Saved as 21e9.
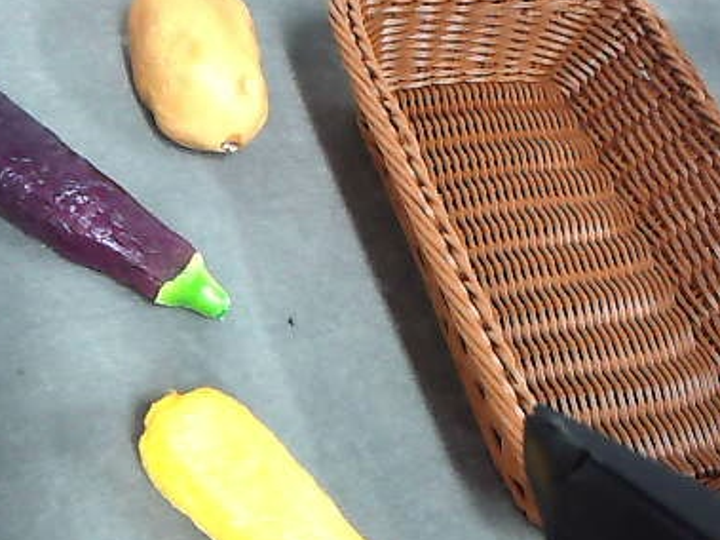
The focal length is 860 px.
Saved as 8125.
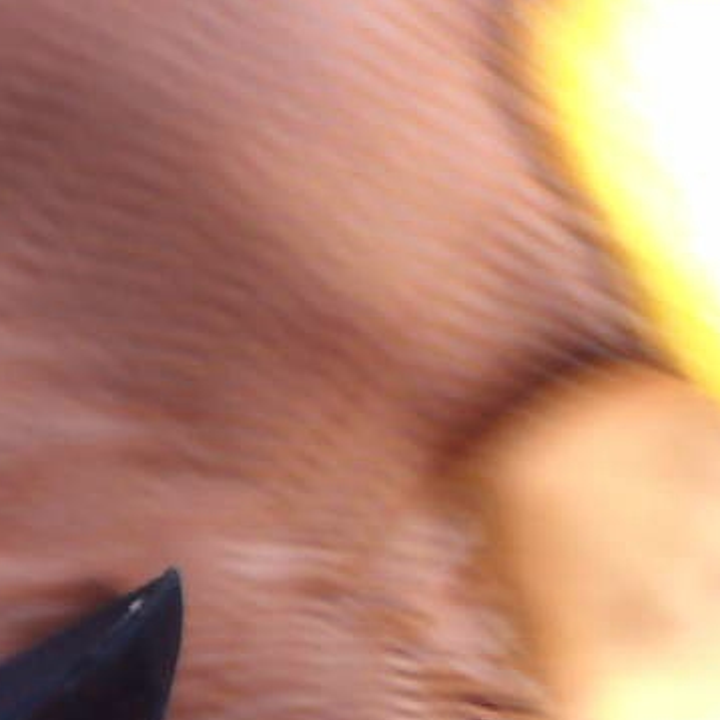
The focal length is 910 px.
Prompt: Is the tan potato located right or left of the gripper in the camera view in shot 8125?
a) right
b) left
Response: a)

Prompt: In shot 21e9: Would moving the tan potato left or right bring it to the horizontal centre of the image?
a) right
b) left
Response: a)

